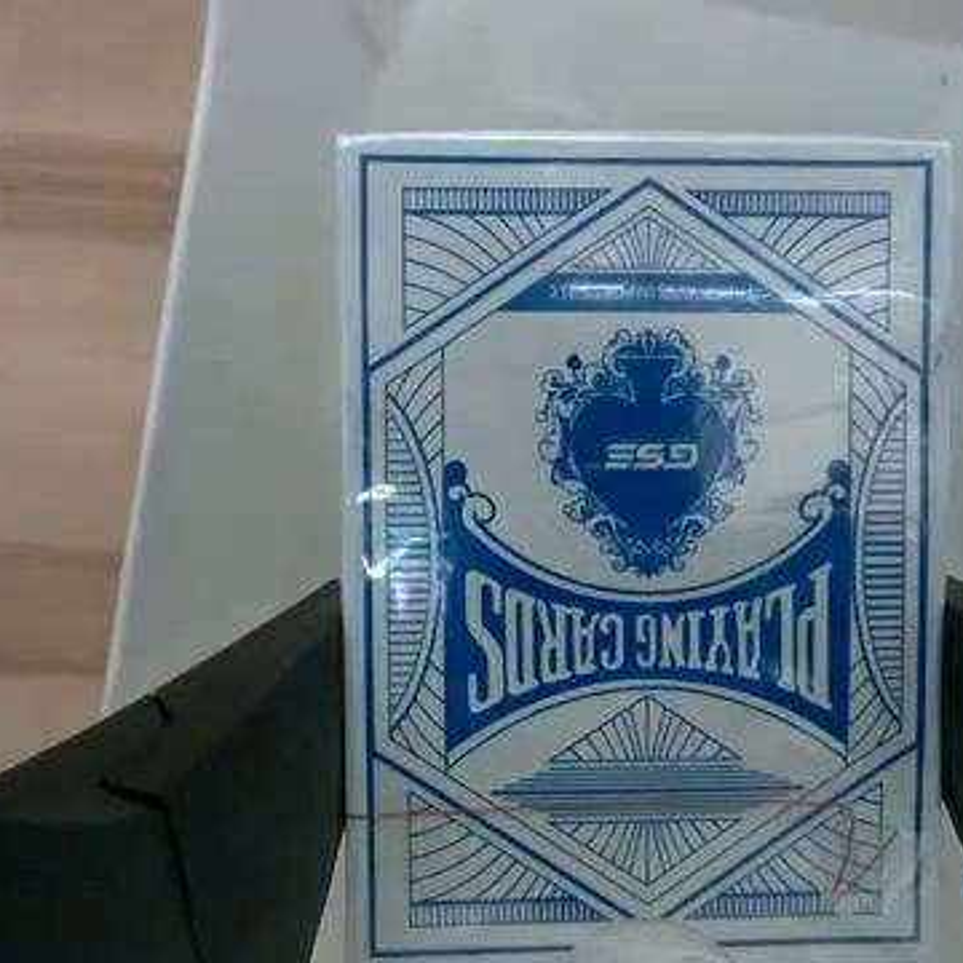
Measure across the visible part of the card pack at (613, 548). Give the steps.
Physical size ≈ 6.3 cm
Edge pixels: (349, 548), (934, 548)
Apparent size = 934 − 349 = 585 px
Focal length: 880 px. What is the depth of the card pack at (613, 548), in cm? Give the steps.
Depth = focal length × physical size ÷ apparent size = 880 × 6.3 ÷ 585 = 9.5 cm
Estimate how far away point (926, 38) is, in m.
0.15
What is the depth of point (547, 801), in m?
0.09
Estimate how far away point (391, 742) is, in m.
0.09
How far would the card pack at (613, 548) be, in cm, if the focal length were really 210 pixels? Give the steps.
Depth = focal length × physical size ÷ apparent size = 210 × 6.3 ÷ 585 = 2.3 cm
